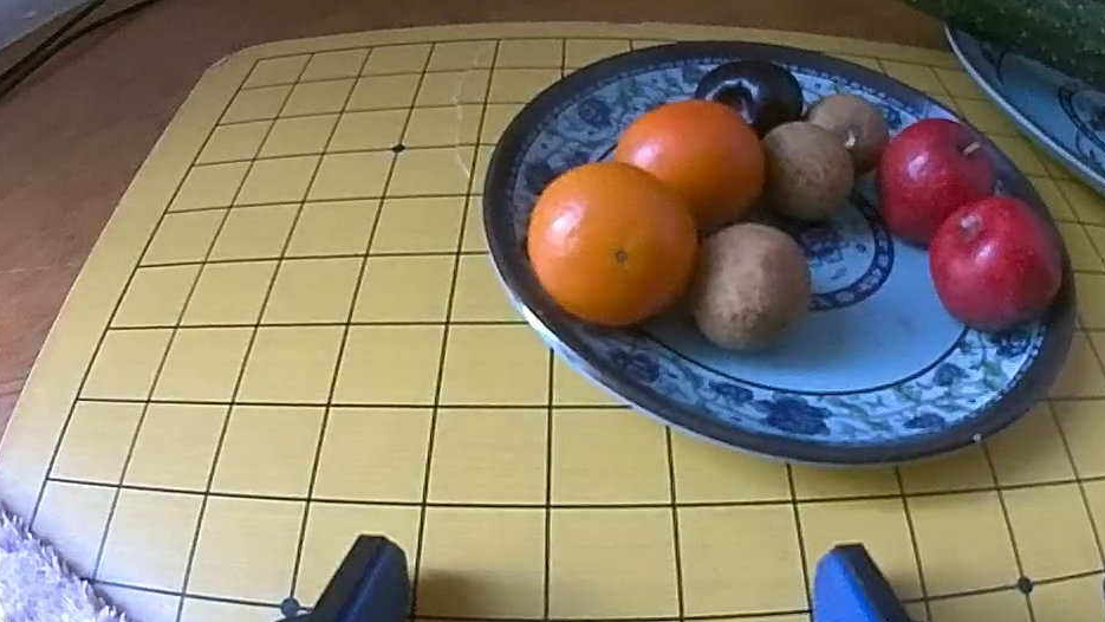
Edge to edge, the small brown fruit at (752, 273) spans 23 millimetres.
The scene depth at the small brown fruit at (752, 273) is 136 millimetres.
Measured across, the orange at (608, 241) comes to 33 millimetres.
The vector from the yellow grid board at (285, 358) to the fruit plate at (876, 380) has a length of 131 millimetres.
